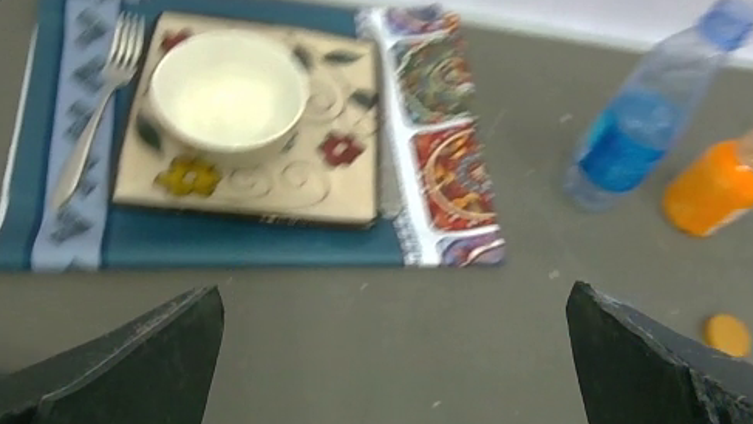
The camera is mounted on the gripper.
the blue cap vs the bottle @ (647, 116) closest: The blue cap.
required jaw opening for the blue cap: 4 cm.
